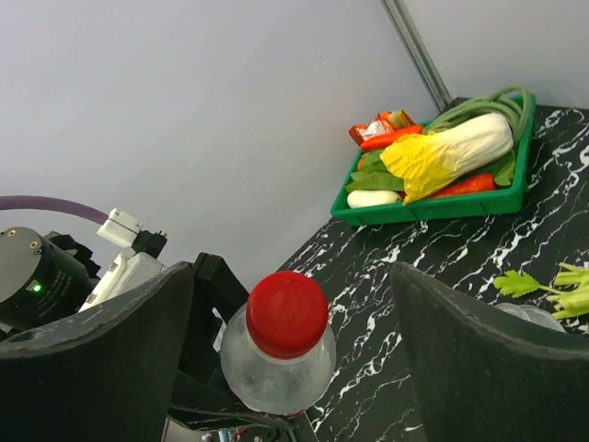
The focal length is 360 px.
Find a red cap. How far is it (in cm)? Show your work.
Location: (287, 304)
Edge pixels: (287, 272), (287, 358)
Span in the image = 358 - 272 = 86 px
Actual span ≈ 3.2 cm
Distance = focal length · actual span / span in the image = 360 · 3.2 / 86 = 13.4 cm
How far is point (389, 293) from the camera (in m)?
0.628
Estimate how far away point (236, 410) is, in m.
0.248
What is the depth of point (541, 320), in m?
0.294
